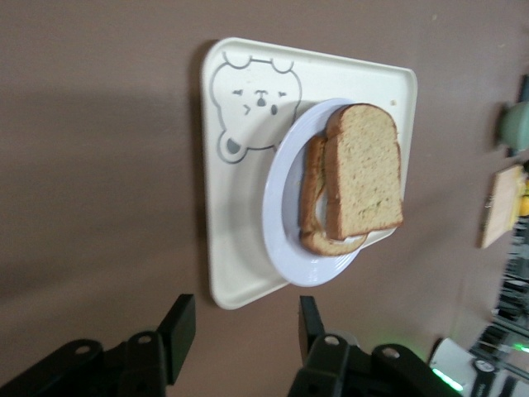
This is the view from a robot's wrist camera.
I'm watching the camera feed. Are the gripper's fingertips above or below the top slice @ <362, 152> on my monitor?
Below
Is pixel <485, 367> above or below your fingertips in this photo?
Below
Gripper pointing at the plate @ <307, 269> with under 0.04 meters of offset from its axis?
No
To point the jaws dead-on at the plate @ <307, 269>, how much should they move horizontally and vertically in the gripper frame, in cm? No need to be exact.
6 centimeters to the right and 4 centimeters down
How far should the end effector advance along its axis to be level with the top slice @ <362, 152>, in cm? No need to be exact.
Roughly 19 centimeters
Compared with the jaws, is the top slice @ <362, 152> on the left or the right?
Right
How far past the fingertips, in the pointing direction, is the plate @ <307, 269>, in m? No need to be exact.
Roughly 0.22 meters
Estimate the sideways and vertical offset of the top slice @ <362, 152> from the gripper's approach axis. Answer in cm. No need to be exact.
11 centimeters to the right and 10 centimeters up
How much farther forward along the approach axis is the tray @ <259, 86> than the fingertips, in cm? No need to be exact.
Roughly 17 centimeters
